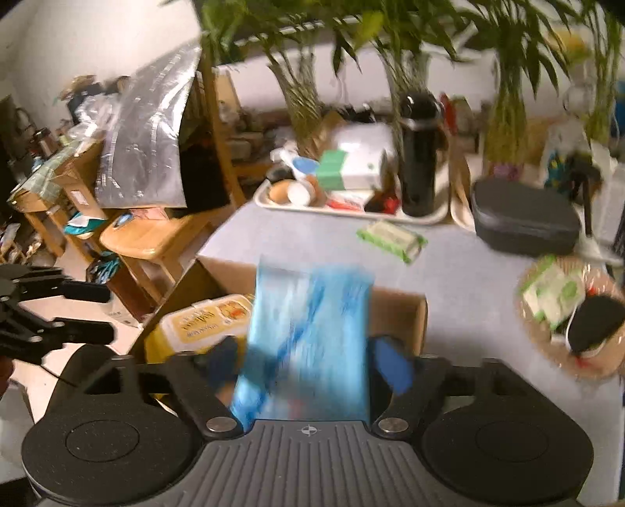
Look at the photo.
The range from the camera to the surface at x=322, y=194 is 25 in.
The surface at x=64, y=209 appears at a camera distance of 44 in.
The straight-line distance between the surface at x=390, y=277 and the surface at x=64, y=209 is 63 in.
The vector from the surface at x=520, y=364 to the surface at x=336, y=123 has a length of 26 in.
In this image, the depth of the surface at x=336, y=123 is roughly 27 in.
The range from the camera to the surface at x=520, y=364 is 12 in.
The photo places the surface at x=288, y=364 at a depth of 5 in.
